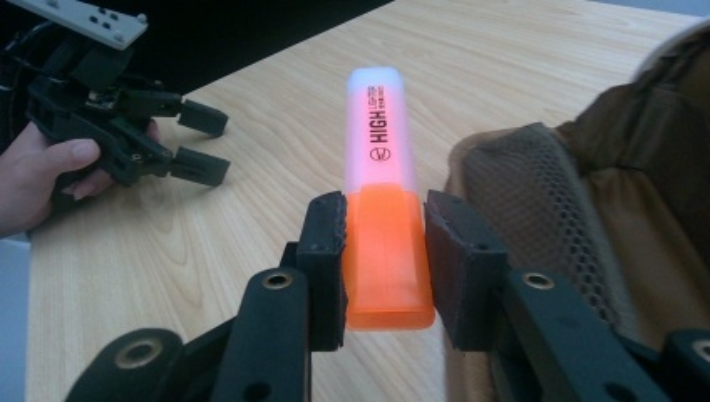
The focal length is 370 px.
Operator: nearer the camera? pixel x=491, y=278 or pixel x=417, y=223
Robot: pixel x=491, y=278
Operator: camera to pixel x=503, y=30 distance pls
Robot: 39.9 cm
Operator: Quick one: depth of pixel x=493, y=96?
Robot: 31.6 cm
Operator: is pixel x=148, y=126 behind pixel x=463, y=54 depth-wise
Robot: no
